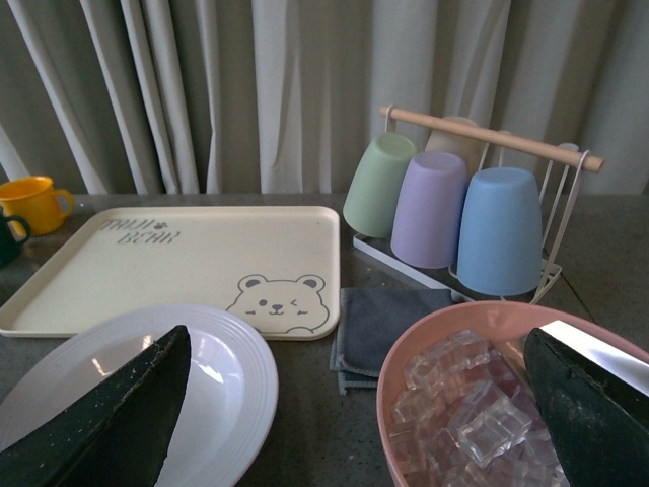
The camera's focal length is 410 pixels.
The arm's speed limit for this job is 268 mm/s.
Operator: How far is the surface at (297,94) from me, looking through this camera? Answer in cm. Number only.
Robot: 58.7
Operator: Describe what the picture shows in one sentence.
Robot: A gripper's two dark fingers reach over a dark tabletop holding a white plate, a cream tray with a bear drawing, a grey cloth, pastel cups on a rack and a pink bowl of clear cubes, with grey curtains behind.
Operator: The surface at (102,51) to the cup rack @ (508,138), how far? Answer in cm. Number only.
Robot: 54.2
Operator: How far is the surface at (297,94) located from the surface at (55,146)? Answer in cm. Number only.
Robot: 42.9
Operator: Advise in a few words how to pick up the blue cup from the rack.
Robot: Grip its sides gently and lift.
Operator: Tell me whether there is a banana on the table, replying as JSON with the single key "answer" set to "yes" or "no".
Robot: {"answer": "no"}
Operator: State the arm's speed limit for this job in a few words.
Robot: 268 mm/s
